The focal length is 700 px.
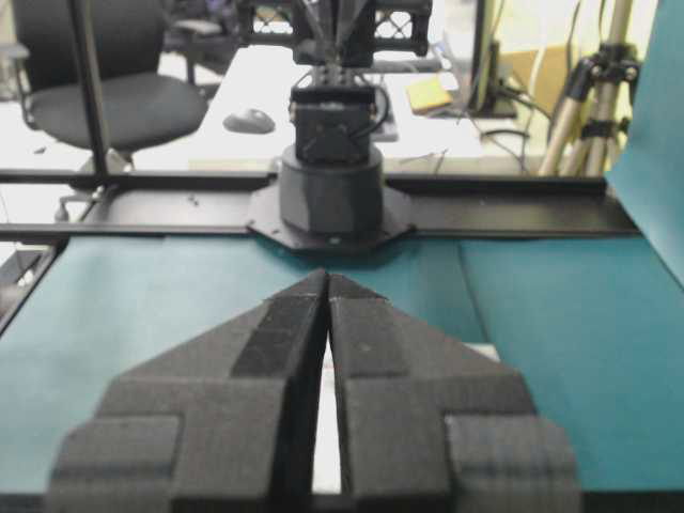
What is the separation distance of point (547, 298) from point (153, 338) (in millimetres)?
383

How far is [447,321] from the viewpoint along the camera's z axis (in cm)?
65.7

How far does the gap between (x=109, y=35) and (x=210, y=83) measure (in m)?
0.786

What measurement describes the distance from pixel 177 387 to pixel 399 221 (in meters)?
0.724

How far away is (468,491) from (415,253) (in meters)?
0.696

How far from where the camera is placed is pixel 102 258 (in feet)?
2.515

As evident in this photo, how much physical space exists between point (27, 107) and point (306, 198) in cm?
160.8

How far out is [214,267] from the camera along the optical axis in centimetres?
74.8

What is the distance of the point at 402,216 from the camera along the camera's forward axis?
81.3 centimetres

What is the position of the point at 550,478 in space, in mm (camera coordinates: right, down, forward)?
(24, 24, 78)

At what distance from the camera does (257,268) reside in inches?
29.33

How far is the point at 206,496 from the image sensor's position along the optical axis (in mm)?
79

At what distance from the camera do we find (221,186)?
36.45 inches

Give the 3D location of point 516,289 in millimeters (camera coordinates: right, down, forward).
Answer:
(181, 23, 705)

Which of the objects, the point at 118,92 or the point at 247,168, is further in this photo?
the point at 118,92

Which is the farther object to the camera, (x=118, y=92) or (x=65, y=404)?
(x=118, y=92)

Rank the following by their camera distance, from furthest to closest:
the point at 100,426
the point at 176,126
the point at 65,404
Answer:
the point at 176,126 > the point at 65,404 > the point at 100,426

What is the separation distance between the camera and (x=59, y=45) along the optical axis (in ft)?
6.855

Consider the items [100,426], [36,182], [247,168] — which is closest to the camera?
[100,426]

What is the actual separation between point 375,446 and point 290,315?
0.146ft

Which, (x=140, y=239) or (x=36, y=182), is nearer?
(x=140, y=239)

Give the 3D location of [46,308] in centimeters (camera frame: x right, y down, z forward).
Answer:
(-28.6, 4.1, 68.3)

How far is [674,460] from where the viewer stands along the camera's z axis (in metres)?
0.505
